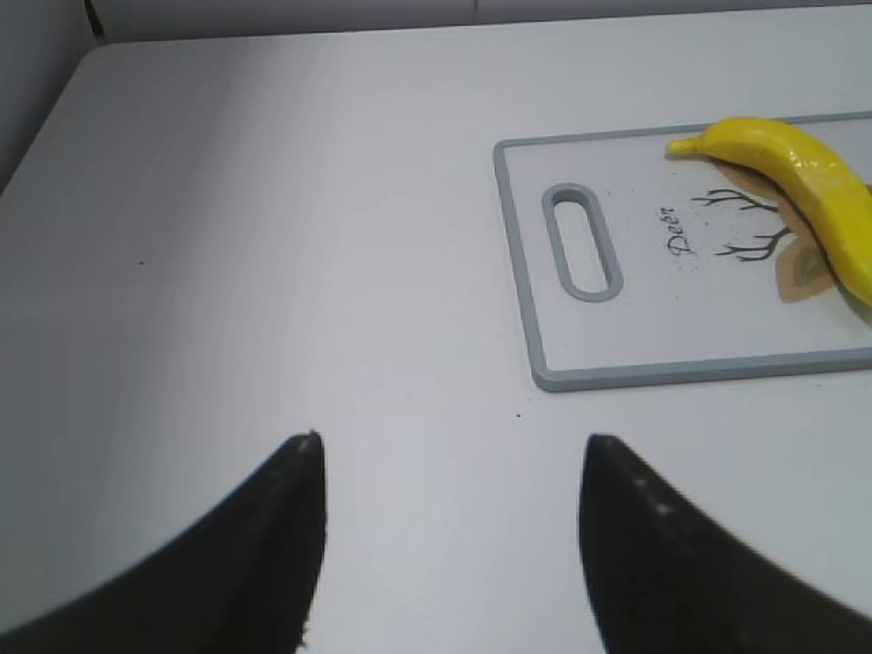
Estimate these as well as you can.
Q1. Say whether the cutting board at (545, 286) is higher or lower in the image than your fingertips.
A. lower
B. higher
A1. B.

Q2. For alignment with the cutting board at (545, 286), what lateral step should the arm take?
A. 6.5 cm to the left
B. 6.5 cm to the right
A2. B.

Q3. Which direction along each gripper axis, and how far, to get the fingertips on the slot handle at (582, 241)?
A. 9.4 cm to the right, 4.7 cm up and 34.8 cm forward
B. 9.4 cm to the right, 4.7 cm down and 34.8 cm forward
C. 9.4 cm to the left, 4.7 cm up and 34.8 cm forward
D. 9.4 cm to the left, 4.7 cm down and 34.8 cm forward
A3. B.

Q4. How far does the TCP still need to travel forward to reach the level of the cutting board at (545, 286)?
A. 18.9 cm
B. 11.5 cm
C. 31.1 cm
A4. C.

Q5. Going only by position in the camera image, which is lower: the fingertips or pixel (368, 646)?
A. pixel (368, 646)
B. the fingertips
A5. A.

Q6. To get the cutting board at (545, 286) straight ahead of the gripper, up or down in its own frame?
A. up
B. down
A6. B.

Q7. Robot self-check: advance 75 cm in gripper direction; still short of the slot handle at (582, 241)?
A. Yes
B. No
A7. B.

